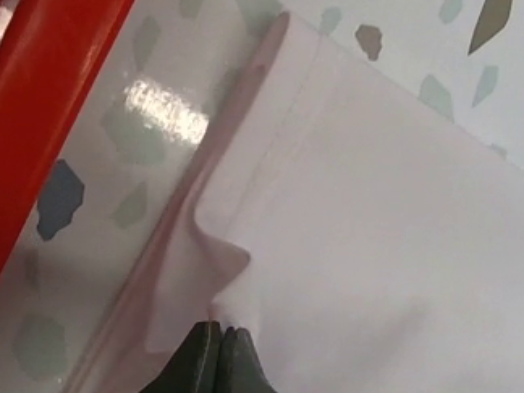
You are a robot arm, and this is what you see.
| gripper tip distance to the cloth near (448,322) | 10.3 cm |
